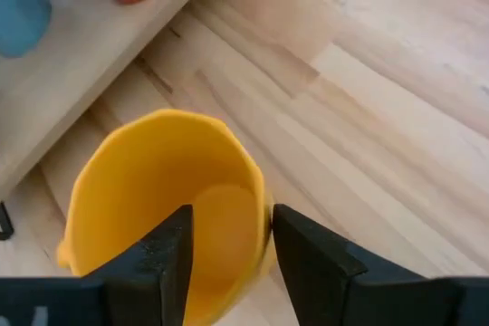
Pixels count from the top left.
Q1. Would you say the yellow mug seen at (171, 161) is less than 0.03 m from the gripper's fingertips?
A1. no

